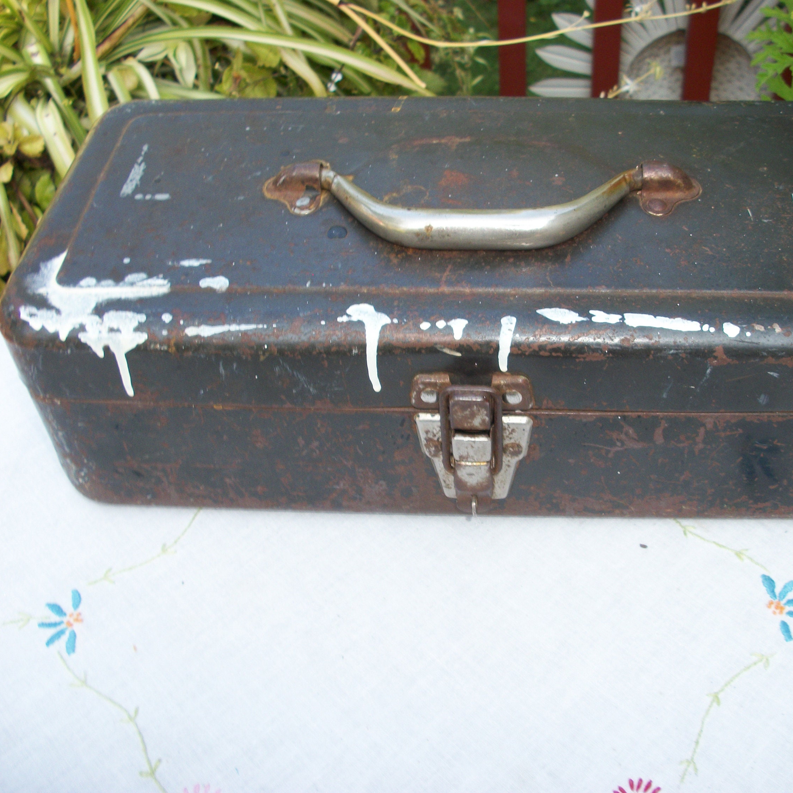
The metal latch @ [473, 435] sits 41.1cm from the camera.
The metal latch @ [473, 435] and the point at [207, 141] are 18.3cm apart.
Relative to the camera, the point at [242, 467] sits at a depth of 43.7cm.
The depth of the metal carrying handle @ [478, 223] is 40.1cm.
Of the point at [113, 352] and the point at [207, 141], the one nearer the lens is the point at [113, 352].
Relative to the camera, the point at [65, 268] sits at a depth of 40.9cm.
